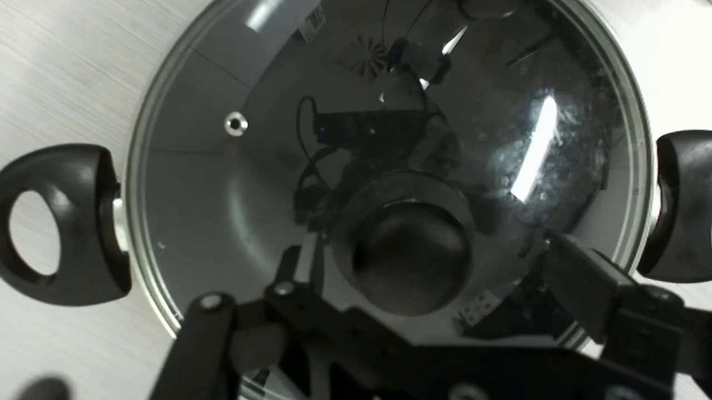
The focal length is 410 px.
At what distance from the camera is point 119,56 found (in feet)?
0.920

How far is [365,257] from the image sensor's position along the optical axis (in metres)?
0.155

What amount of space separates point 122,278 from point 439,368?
194 millimetres

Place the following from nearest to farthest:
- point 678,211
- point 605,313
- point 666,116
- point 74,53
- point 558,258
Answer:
point 605,313 → point 558,258 → point 678,211 → point 74,53 → point 666,116

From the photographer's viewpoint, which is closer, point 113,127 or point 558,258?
point 558,258

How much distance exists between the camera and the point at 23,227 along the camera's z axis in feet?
1.010

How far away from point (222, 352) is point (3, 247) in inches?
6.86

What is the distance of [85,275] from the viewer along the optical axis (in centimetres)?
20.4

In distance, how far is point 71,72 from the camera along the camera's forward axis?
0.925 ft

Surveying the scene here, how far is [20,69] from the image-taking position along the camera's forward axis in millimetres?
281

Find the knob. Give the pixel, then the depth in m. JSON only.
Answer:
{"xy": [412, 258], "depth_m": 0.153}

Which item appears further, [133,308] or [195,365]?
[133,308]

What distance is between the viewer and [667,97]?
299 mm

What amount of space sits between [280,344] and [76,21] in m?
0.282

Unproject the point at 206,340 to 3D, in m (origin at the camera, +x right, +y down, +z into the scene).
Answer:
(-0.035, 0.032, 0.094)

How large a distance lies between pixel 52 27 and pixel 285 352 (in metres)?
0.292

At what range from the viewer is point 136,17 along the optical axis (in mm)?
275

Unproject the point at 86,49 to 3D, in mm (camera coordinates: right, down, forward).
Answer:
(-185, -104, 279)
